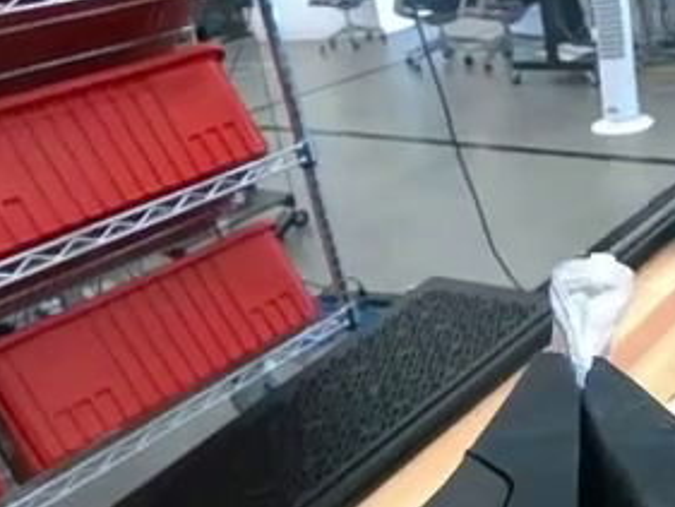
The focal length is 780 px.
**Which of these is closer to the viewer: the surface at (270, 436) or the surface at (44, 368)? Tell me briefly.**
Closer: the surface at (270, 436)

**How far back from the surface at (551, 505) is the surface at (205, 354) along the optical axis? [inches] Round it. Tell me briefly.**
55 inches, approximately.

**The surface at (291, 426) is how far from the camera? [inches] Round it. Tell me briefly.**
Around 36 inches.

